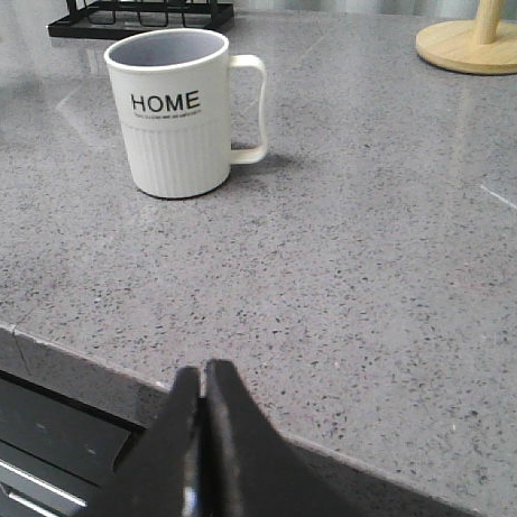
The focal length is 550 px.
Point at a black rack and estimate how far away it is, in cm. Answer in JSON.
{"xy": [105, 19], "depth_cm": 76.9}
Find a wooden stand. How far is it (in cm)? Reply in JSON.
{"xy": [485, 45], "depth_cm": 53.3}
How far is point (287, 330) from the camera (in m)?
0.28
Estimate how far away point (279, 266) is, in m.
0.32
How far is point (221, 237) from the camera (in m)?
0.35
